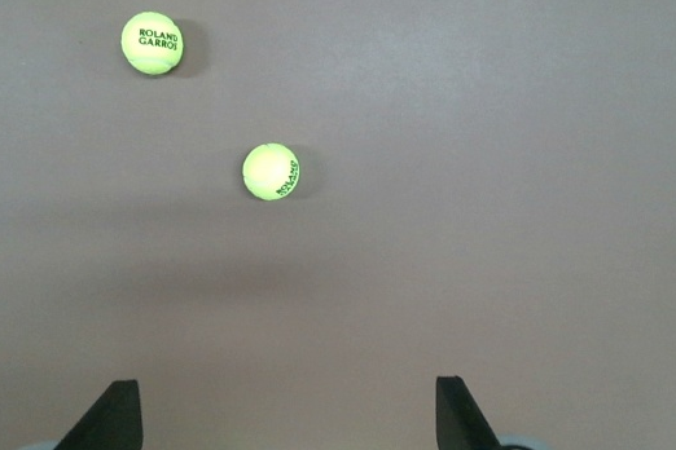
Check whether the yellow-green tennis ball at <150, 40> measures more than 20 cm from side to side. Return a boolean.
False
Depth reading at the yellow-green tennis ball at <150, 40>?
55 cm.
